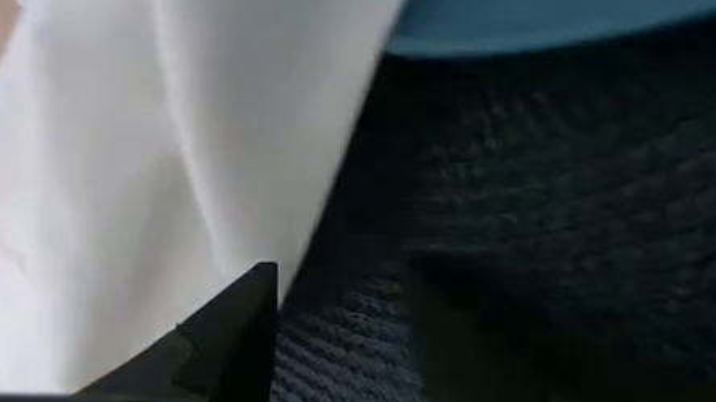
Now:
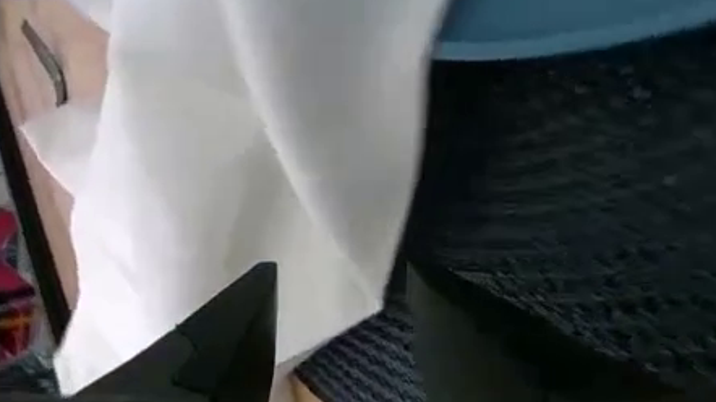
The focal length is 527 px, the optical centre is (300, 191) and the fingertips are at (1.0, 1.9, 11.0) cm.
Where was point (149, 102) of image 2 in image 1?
[63, 83]
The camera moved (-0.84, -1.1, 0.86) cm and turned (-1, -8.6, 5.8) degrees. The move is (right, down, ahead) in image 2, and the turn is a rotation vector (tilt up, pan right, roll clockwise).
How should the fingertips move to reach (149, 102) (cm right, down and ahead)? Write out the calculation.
Match in image 1: (63, 83)
Lens distortion: small
Without the rotation = (63, 83) rotated by (1, 8.6, -5.8) degrees = (143, 99)
Parallax in x = 143 - 149 = -6 px, too small to triangulate
Depth by eye ≈ 16.5 cm
Right of the camera = (x - centre x) × depth / focal length = (149 - 300) × 16.5 / 527 = -4.7 cm
Down from the camera = (y - centre y) × depth / focal length = (102 - 191) × 16.5 / 527 = -2.8 cm
Offset = (right, down, depth) - fingertips = (-4.7, -2.8, 16.5) - (1.0, 1.9, 11.0) = (-5.7, -4.7, 5.5) cm
Between the fingers? no
